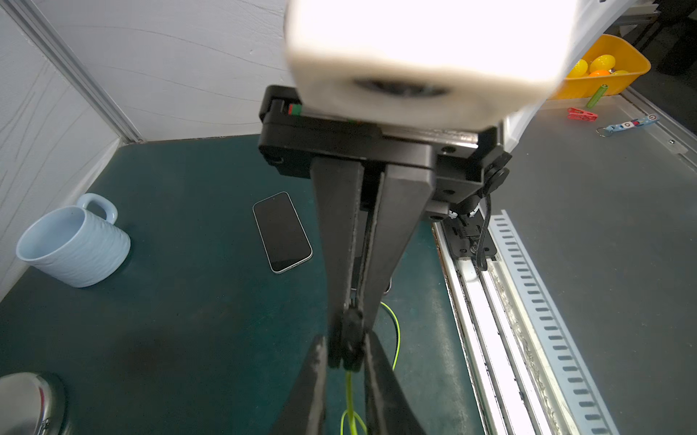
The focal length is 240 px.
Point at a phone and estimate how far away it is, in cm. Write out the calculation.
Location: (284, 237)
Edge pixels: (261, 240), (301, 224)
Size in the image = sqrt((301 - 261)^2 + (240 - 224)^2) = 43 px
Physical size: about 7.2 cm
Distance = focal length * physical size / size in the image = 240 * 7.2 / 43 = 40.2 cm
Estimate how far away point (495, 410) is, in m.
0.279
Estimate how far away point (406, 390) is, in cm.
29.5
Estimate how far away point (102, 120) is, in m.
0.582
